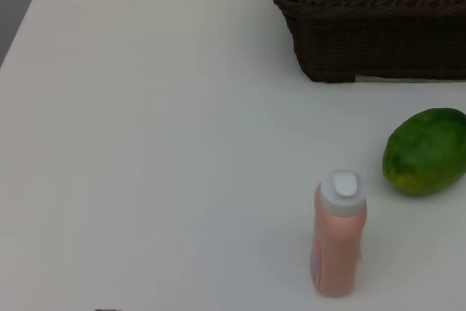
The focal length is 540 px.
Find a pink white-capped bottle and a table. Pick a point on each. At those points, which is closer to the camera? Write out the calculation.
Pink white-capped bottle: pixel (338, 234), depth ≈ 33.0 cm
Table: pixel (160, 154), depth ≈ 48.5 cm
Compare the depths: 33.0 < 48.5
Closer: pink white-capped bottle
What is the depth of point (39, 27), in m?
0.600
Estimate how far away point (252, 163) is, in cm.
48.0
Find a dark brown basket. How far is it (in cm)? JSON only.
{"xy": [416, 39], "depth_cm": 48.9}
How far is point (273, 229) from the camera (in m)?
0.436
